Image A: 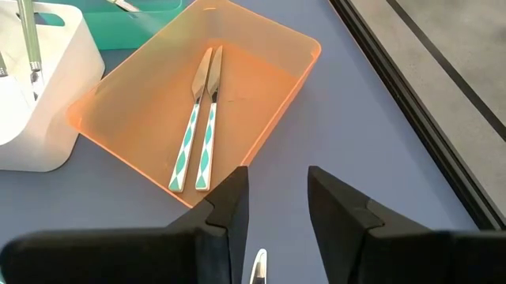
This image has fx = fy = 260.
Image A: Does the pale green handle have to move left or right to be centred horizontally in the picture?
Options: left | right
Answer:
right
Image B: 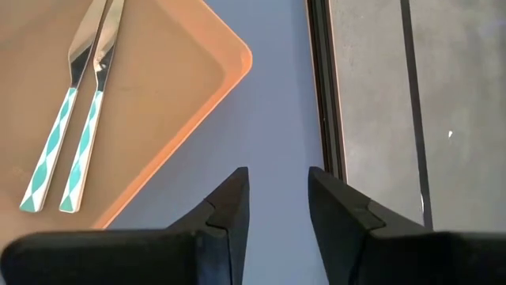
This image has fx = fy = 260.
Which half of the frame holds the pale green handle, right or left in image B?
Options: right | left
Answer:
left
